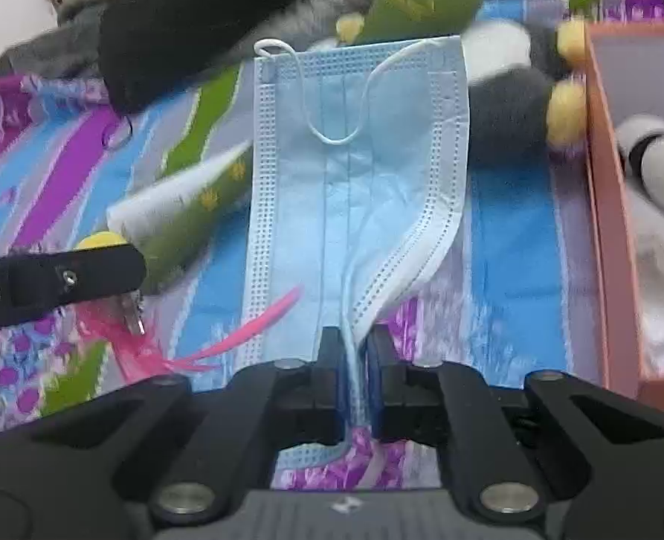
Of the spot at (651, 259) and the spot at (118, 186), which is a longer way from the camera? The spot at (118, 186).
Compute the depth of the spot at (509, 203) in camera coordinates. 45.7 centimeters.
Distance from camera: which is greater, the spot at (610, 332) or the spot at (395, 14)? The spot at (395, 14).
Looking at this photo, what's the depth of the spot at (662, 228)? 38.1 centimeters.
Measure the straight-line distance from the spot at (662, 228) to the spot at (395, 14). 29.7 centimeters.
Is the camera more than 6 centimeters away from the spot at (79, 415)? Yes.
how far apart the spot at (509, 203) and the spot at (79, 415) 43.3 centimeters.
If you stretched a string from the spot at (118, 186) straight to the spot at (651, 259), how long would it be? 55.7 centimeters.
